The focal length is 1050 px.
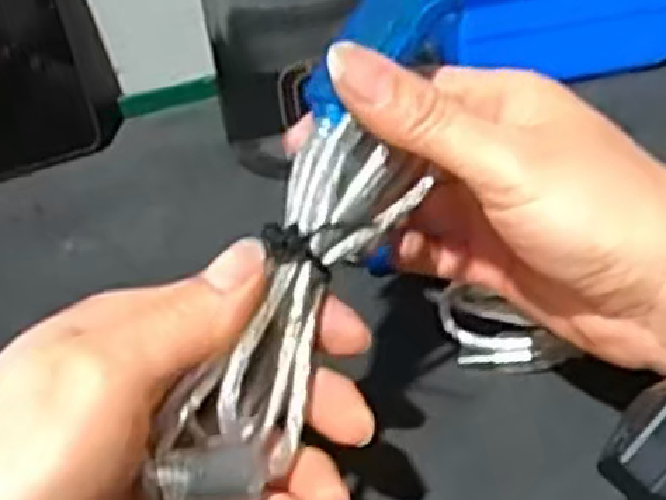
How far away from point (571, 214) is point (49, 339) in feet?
0.472

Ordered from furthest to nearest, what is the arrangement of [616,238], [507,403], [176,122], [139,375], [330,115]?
[176,122]
[507,403]
[330,115]
[616,238]
[139,375]

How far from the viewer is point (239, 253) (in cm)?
28.8

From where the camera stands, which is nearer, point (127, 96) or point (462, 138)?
point (462, 138)

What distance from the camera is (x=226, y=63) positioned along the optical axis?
511mm

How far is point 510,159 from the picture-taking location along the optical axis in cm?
29.6

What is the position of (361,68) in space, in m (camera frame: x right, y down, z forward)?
(0.008, -0.052, 0.300)

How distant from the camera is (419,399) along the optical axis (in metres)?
0.375

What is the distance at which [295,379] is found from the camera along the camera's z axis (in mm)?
294

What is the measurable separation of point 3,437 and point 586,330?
0.172 m

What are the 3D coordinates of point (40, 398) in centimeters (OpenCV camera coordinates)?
(-6.9, 3.5, 24.6)

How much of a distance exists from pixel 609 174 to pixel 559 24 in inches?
11.69

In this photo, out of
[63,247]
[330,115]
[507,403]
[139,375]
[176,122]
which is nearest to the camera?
[139,375]

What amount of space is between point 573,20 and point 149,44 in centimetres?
23.4

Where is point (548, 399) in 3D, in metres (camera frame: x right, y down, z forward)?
(0.076, 0.053, 0.365)

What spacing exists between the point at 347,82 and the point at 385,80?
11 mm

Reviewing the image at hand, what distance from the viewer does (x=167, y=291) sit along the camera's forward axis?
27.8 centimetres

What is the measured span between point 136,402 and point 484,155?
4.67 inches

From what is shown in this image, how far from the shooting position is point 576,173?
29.3cm

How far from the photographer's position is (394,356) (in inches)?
15.65

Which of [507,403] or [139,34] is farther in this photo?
[139,34]

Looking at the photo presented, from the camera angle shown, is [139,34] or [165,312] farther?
[139,34]

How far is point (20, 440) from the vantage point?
0.785 feet
